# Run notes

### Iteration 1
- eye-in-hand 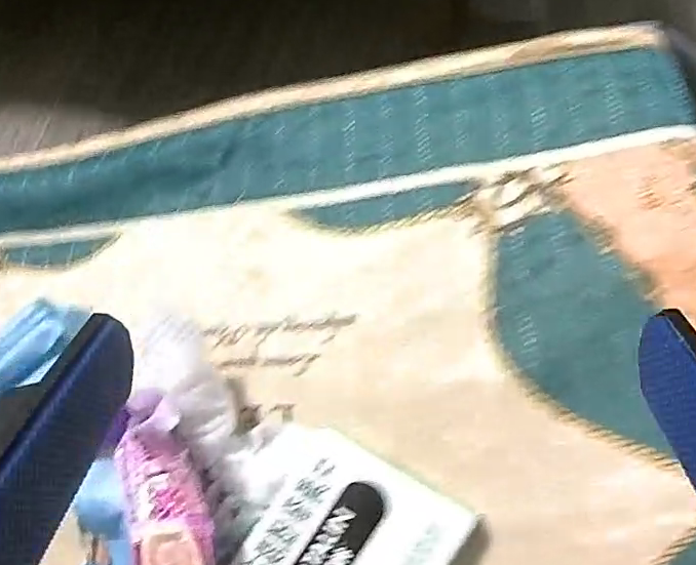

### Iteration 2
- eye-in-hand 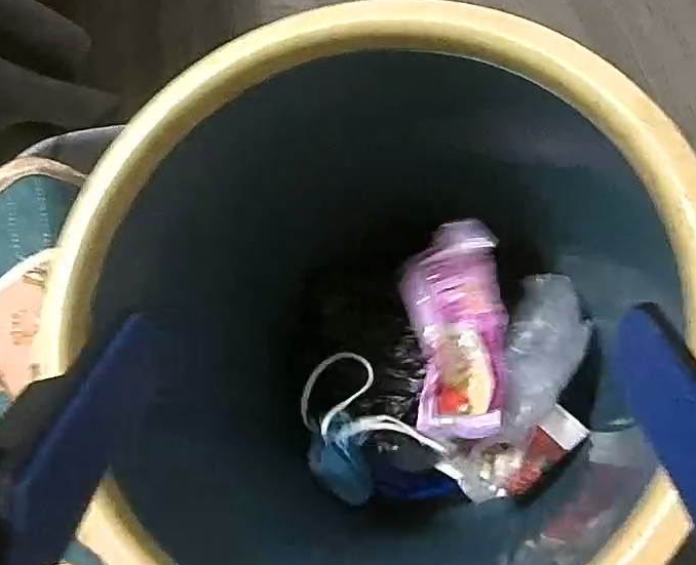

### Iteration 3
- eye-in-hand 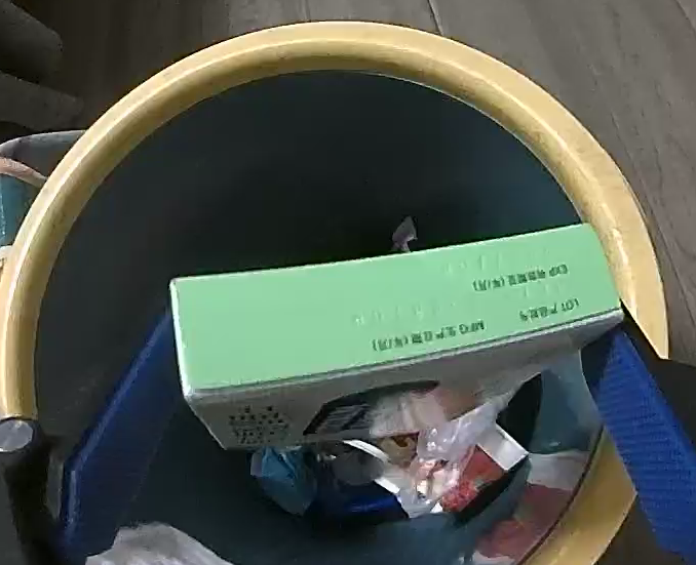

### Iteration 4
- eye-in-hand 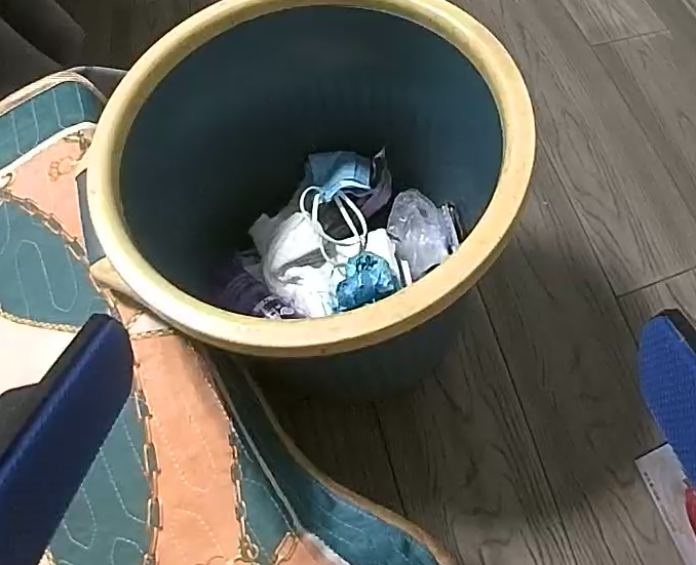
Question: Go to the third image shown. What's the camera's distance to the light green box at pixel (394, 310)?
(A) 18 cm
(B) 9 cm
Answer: B

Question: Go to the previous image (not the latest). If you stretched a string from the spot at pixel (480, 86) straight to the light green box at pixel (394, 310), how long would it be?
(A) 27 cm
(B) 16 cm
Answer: B

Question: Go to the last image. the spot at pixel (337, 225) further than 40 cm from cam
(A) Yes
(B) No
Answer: A

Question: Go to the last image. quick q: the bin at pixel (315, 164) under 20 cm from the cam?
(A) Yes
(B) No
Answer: B

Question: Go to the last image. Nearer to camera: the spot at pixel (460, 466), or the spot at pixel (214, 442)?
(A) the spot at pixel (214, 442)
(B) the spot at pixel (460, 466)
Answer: A

